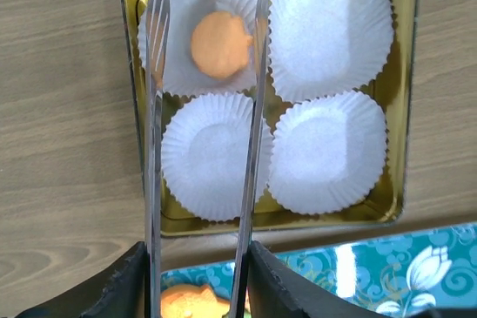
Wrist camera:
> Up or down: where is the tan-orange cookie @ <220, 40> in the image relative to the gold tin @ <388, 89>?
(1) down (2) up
2
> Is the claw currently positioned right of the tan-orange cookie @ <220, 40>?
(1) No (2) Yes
1
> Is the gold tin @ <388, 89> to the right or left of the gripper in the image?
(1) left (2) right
2
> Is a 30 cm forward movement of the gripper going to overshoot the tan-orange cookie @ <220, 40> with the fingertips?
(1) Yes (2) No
1
